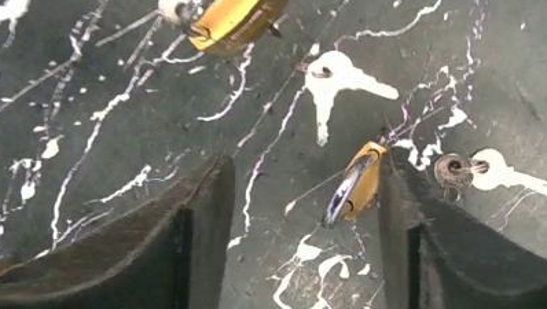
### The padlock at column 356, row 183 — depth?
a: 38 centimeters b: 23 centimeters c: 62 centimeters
b

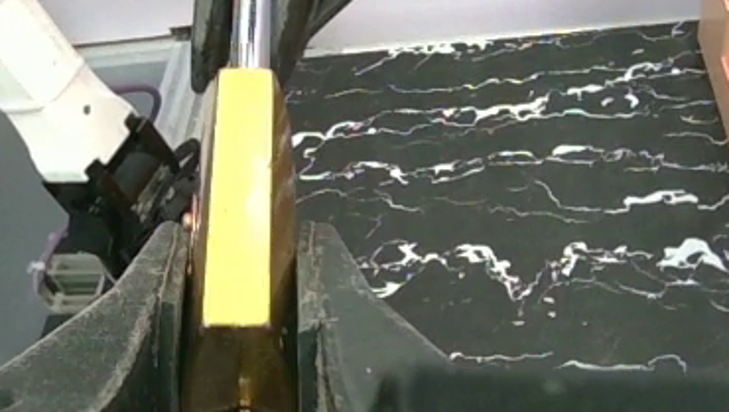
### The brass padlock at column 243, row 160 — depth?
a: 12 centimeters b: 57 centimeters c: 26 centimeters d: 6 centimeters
a

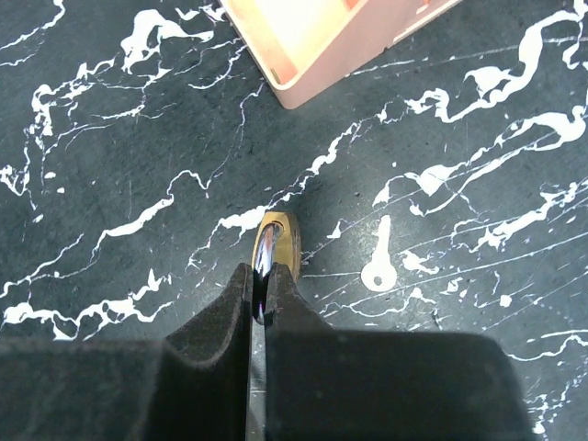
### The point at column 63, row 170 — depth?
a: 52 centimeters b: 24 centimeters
b

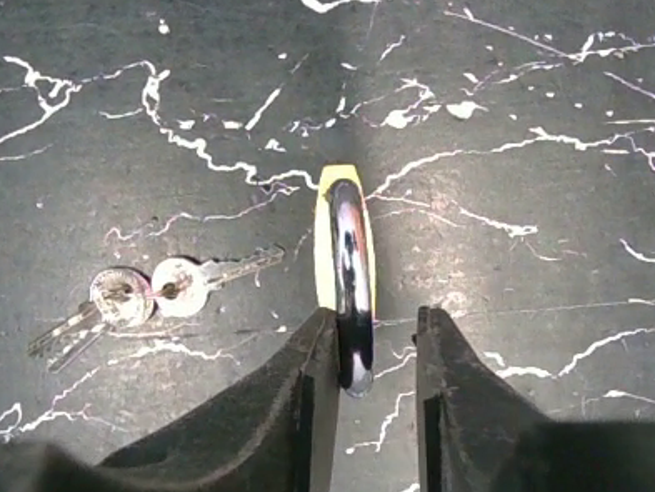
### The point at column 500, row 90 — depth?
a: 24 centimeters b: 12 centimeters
a

